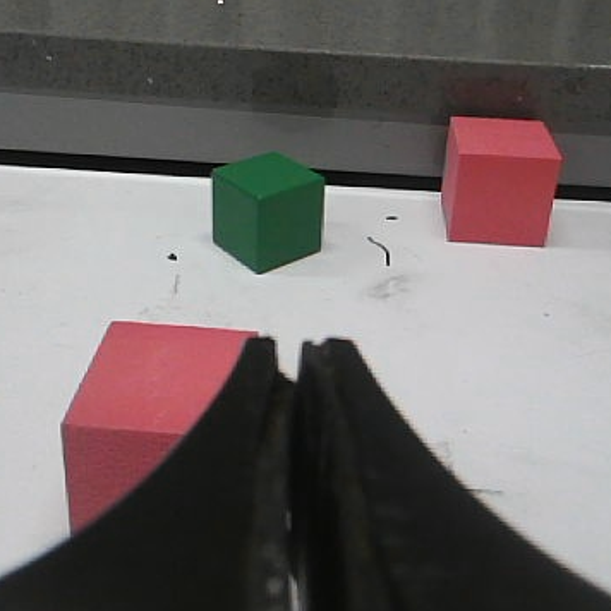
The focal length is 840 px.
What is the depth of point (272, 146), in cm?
57.7
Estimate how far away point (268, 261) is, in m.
0.474
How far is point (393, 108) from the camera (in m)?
0.557
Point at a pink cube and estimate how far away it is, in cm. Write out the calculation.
Location: (143, 400)
Endpoints: (69, 510), (184, 327)
Size in the image = √((184 - 69)² + (510 - 327)²) = 216 px
Physical size ≈ 7.5 cm
Distance = focal length × physical size / size in the image = 840 × 7.5 / 216 = 29.2 cm
